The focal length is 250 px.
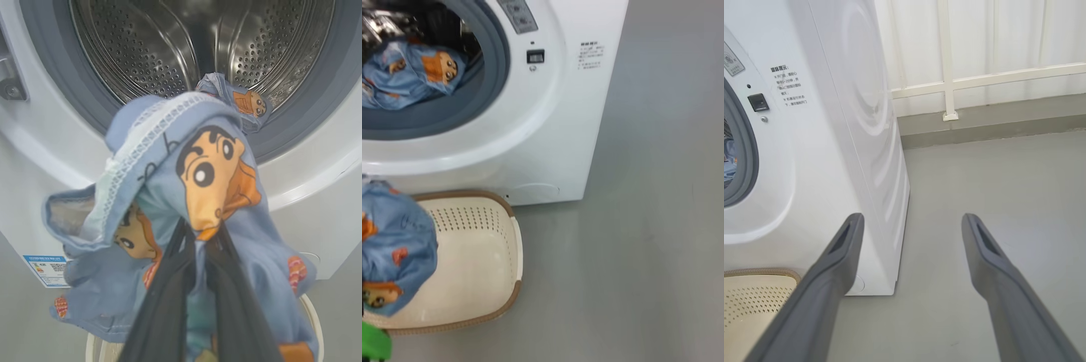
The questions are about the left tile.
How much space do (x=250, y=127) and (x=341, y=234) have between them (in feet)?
0.778

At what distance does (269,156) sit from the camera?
296 mm

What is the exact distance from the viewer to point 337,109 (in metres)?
0.253

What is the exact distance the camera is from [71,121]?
0.270 metres

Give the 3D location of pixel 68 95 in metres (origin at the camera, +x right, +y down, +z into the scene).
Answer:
(-0.112, -0.085, 0.252)

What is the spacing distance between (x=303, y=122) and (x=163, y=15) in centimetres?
39.6

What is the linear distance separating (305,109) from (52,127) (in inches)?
11.10

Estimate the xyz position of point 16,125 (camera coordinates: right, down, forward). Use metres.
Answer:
(-0.172, -0.058, 0.268)

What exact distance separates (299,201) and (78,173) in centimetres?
29.1

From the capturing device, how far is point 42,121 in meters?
0.269

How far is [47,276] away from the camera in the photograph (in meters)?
0.451

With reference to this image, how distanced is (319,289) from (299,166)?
325 mm

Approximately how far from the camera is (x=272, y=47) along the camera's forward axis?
506mm

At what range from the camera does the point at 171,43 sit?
0.518 metres

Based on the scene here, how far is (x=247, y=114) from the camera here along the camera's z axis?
1.048 feet

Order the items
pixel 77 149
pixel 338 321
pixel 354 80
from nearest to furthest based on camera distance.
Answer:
pixel 354 80 < pixel 77 149 < pixel 338 321

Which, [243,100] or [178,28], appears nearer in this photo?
[243,100]

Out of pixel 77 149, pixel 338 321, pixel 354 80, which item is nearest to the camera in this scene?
pixel 354 80

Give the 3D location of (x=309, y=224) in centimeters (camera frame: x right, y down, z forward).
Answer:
(19.7, 6.7, 35.3)

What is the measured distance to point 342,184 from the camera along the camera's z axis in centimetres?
29.9

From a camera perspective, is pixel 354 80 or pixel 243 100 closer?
pixel 354 80

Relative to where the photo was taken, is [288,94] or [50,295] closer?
[288,94]

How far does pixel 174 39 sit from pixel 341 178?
17.17 inches
